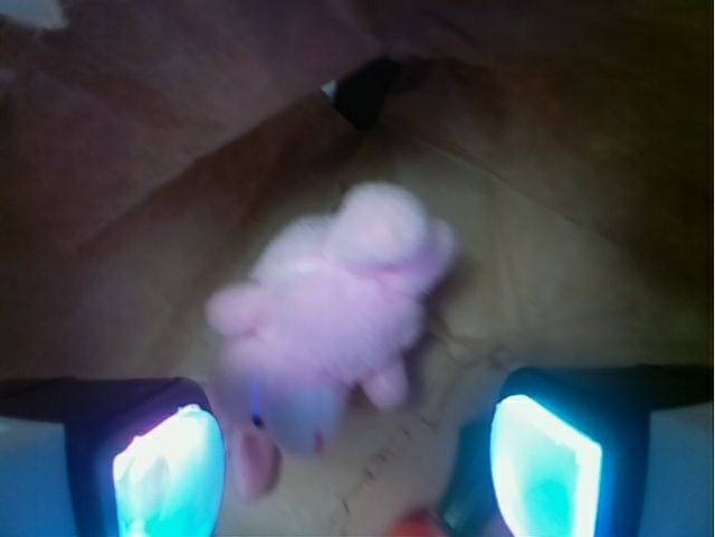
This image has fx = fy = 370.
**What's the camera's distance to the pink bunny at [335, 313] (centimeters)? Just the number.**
8.1

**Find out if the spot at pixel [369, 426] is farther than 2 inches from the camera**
Yes.

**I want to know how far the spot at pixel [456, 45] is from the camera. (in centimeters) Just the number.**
7.2

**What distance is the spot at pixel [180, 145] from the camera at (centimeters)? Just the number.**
7.2

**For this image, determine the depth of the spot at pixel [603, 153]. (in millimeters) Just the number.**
99

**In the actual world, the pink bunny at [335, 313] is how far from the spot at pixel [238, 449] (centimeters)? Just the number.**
5.9

